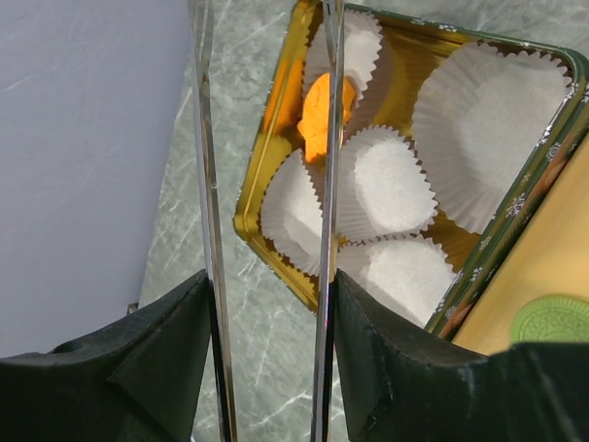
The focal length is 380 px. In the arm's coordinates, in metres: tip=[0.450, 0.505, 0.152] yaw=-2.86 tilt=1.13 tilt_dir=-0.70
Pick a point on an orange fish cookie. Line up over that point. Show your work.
Orange fish cookie: at (313, 125)
Spot straight below the gripper: (423, 261)
Error right in the image ≈ -0.075 m
Error up in the image ≈ 0.090 m
Image right, in the arm's axes = (cos(yaw), sin(yaw)) = (cos(-2.86), sin(-2.86)) = (-0.961, -0.278)
Image up, in the arm's axes = (-sin(yaw), cos(yaw)) = (0.278, -0.961)
Move = error right × image right + error up × image up = -0.075 × (-0.961, -0.278) + 0.090 × (0.278, -0.961) = (0.097, -0.066) m
Target = tip + move = (0.450, 0.505) + (0.097, -0.066) = (0.547, 0.439) m
Length of the move = √(0.097² + (-0.066)²) = 0.117 m
Already lined up (within 0.02 m)? 0.117 ≥ 0.02, so no
